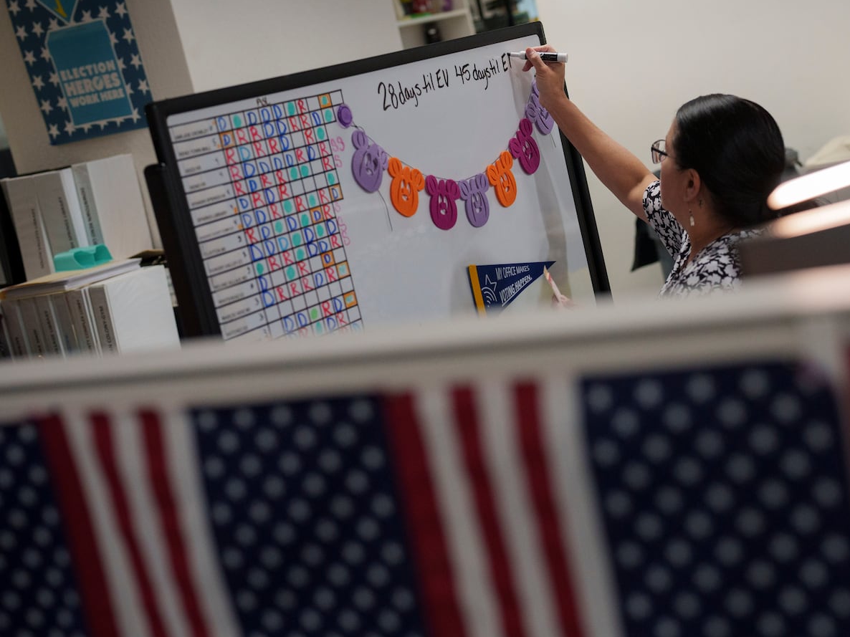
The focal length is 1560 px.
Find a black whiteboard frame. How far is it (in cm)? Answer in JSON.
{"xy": [177, 197], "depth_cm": 251.3}
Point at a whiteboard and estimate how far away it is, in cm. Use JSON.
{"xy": [375, 195], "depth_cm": 293.1}
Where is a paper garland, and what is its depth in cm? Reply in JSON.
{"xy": [451, 188], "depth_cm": 309.7}
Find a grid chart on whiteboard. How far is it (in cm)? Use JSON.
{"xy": [269, 216], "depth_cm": 268.8}
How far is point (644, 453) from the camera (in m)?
1.938
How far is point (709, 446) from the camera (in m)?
1.920
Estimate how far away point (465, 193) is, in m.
3.125
